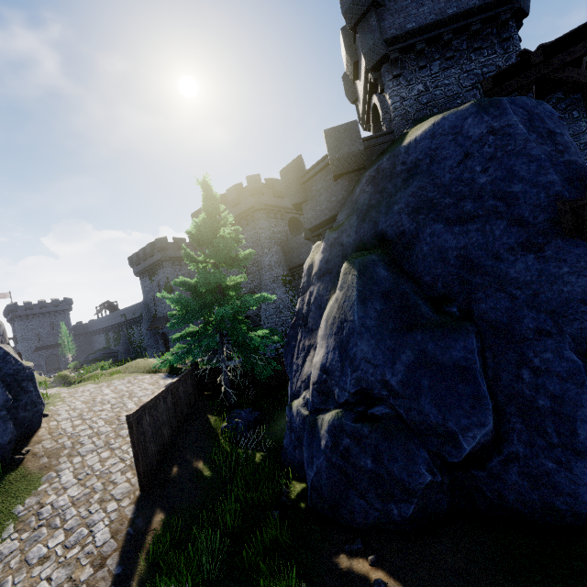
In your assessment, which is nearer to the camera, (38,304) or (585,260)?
(585,260)

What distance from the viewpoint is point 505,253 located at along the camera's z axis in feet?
22.7

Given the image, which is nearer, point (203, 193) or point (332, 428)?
point (332, 428)

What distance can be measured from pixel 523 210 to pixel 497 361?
146 inches

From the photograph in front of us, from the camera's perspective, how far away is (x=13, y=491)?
25.3 feet

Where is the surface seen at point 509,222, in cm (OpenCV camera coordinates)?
(522, -172, 709)

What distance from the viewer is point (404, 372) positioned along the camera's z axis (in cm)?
657

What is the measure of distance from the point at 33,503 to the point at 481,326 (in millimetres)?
11711

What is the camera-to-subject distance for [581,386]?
570 centimetres

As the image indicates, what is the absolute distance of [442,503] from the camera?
19.5 ft

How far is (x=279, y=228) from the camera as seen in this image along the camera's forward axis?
29938mm

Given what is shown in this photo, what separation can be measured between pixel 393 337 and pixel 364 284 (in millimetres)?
1633

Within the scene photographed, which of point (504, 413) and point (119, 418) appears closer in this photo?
point (504, 413)

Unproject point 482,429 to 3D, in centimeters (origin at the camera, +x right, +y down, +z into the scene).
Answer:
(370, 266, 573)

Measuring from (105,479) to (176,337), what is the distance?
684cm

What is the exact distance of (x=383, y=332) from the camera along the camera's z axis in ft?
23.4

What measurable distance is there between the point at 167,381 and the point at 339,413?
11527 mm

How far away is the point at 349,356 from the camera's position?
23.6ft

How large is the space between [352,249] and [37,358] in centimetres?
8584

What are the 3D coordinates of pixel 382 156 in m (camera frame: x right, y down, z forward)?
(3.34, -5.17, 11.07)

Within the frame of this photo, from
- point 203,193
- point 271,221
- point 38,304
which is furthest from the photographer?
point 38,304

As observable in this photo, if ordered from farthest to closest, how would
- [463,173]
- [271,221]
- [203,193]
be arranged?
[271,221]
[203,193]
[463,173]

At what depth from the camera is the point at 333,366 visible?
762cm
